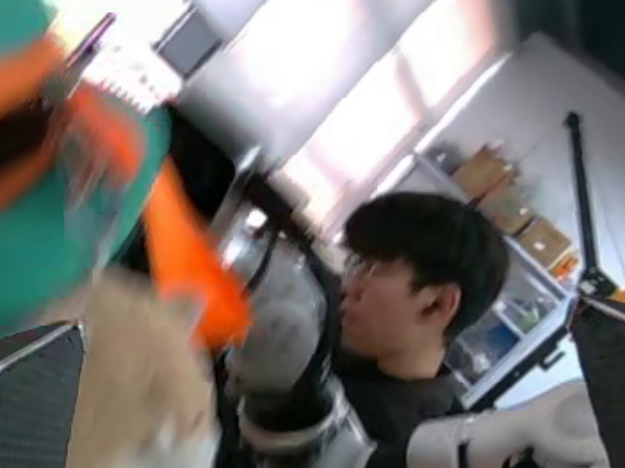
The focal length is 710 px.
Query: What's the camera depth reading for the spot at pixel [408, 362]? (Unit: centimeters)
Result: Maybe 95.9 cm.
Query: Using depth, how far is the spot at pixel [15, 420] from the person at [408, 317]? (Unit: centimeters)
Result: About 89.4 cm.
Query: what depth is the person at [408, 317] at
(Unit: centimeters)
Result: Roughly 95.0 cm.
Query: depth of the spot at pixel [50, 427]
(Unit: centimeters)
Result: Estimated at 8.9 cm.
